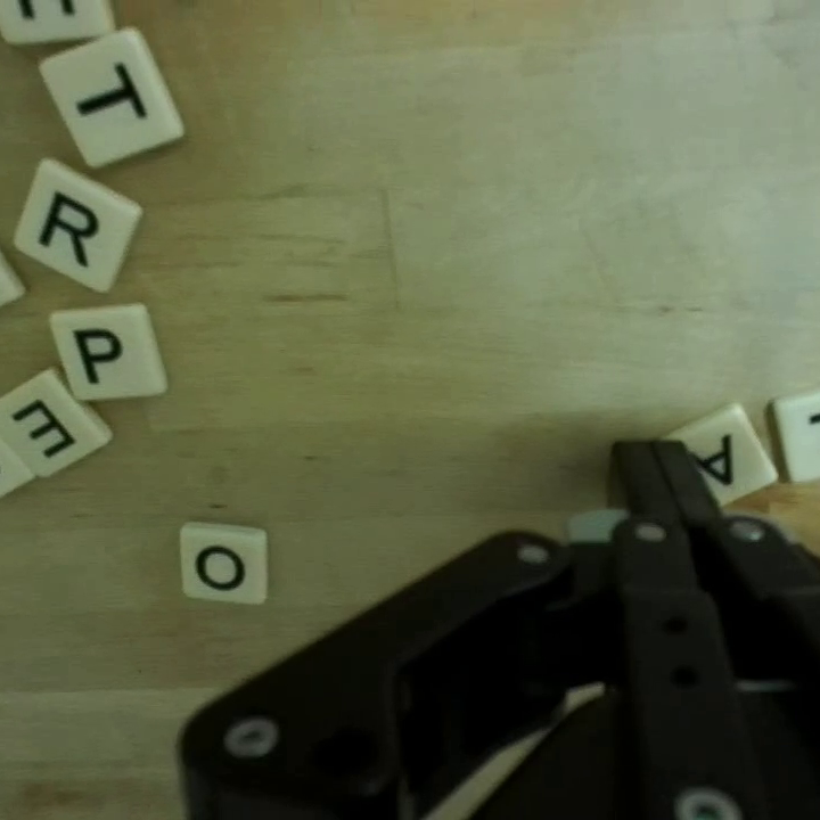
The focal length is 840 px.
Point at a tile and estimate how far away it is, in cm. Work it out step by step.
Position in the image: (105, 81)
Edge pixels: (64, 118), (163, 78)
Apparent span = sqrt((163 - 64)^2 + (118 - 78)^2) = 107 px
Physical span ≈ 1.9 cm
Distance from the camera = focal length * physical span / apparent span = 840 * 1.9 / 107 = 14.9 cm
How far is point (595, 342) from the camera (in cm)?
16.4
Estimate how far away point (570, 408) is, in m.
0.170
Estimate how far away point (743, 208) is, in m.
0.152
